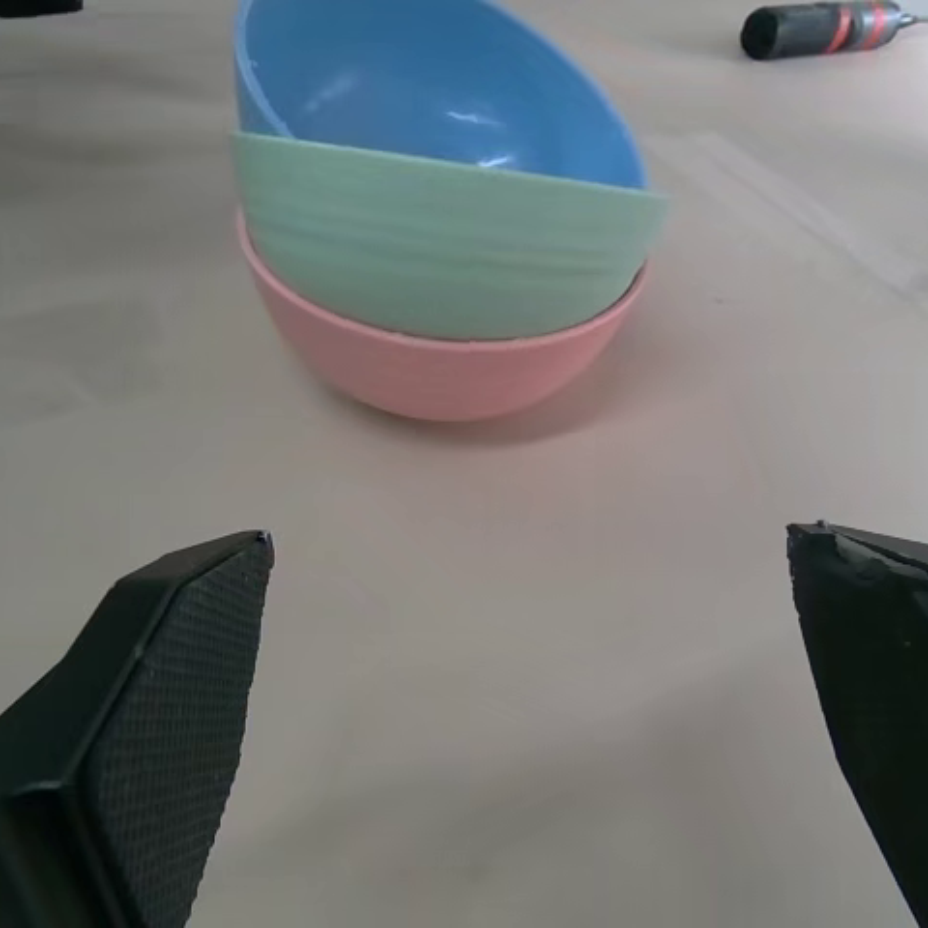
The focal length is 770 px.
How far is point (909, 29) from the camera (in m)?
0.637
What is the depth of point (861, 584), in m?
0.081
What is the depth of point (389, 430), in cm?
24.1
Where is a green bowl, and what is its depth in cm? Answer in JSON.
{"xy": [432, 242], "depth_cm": 18.6}
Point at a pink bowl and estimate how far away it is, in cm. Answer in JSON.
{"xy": [453, 358], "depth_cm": 20.6}
